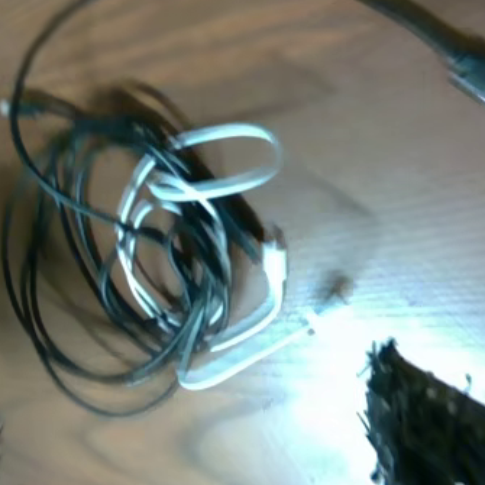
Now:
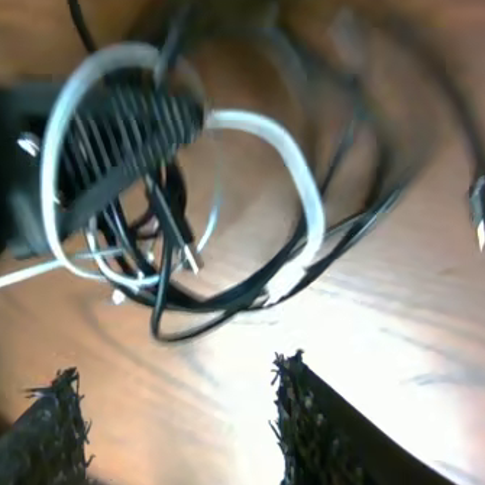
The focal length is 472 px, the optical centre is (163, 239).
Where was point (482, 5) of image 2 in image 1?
[320, 28]
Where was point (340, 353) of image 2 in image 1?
[340, 415]
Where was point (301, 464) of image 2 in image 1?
on the gripper
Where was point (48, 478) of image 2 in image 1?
on the gripper
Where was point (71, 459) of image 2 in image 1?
on the gripper
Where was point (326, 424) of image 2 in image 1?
on the gripper
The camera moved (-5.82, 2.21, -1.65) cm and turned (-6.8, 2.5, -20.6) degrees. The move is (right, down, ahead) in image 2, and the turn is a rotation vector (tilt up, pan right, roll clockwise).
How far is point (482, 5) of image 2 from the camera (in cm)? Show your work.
Match in image 1: (320, 28)
Lens distortion: small
Without the rotation = (320, 28) rotated by (6.8, -2.5, 20.6) degrees = (382, 32)
Parallax in x = 382 − 482 = -100 px
Pixels from centre = 382 − 163 = 219 px
Depth = (focal length × move right − pixels from centre × move ahead) ÷ parallax = (472 × (-5.82) − 219 × (-1.65)) ÷ (-100) = (-2747.04 − (-361.35)) ÷ (-100) = -2385.69 ÷ (-100) = 23.9 cm
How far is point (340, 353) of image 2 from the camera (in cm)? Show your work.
Match in image 1: (340, 415)
Lens distortion: small
Without the rotation = (340, 415) rotated by (6.8, -2.5, 20.6) degrees = (251, 397)
Parallax in x = 251 − 340 = -89 px
Pixels from centre = 251 − 163 = 88 px
Depth = (focal length × move right − pixels from centre × move ahead) ÷ parallax = (472 × (-5.82) − 88 × (-1.65)) ÷ (-89) = (-2747.04 − (-145.2)) ÷ (-89) = -2601.84 ÷ (-89) = 29.2 cm
